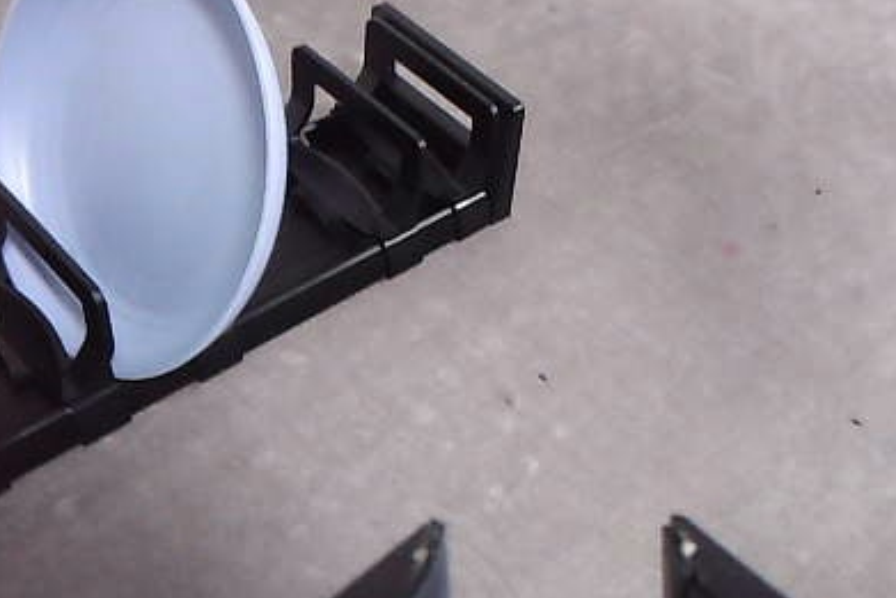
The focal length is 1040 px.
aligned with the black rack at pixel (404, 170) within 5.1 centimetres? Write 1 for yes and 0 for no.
0
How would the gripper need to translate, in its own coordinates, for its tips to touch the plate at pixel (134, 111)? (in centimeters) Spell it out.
Nineteen centimetres left, zero centimetres up and thirty-seven centimetres forward
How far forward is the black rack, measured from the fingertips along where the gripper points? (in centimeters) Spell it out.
Forty-two centimetres
